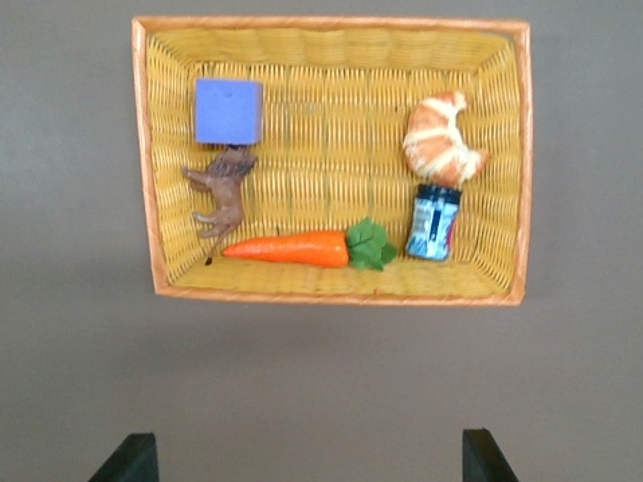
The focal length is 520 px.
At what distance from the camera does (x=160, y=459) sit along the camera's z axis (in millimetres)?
651

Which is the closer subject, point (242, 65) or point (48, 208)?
point (242, 65)

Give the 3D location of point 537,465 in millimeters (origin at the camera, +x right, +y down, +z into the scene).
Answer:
(266, 276, 620)

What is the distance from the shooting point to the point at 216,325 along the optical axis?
24.53 inches

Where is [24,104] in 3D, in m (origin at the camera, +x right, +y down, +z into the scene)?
(-0.336, -0.155, 0.604)

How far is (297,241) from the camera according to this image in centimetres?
57.8

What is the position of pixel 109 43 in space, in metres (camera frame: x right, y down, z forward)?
(-0.235, -0.219, 0.588)

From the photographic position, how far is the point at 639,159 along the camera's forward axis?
0.562 metres

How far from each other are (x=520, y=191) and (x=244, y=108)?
11.49 inches

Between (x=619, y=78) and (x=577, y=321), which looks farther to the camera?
(x=577, y=321)

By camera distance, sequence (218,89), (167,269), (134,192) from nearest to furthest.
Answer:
(218,89) → (167,269) → (134,192)

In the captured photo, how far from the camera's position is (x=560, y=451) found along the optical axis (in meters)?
0.615

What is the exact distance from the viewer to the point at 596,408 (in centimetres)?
60.5

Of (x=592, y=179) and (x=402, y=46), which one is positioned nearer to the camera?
(x=402, y=46)

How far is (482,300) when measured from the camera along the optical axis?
540 mm

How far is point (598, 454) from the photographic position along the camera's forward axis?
613mm

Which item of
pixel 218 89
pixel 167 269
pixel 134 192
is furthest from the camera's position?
pixel 134 192

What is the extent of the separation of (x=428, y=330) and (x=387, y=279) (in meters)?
0.094

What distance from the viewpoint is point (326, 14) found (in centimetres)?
56.7

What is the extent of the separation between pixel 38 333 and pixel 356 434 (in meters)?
0.405

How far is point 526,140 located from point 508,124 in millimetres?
30

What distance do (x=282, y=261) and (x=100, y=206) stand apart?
8.81 inches

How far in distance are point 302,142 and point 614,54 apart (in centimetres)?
35.4
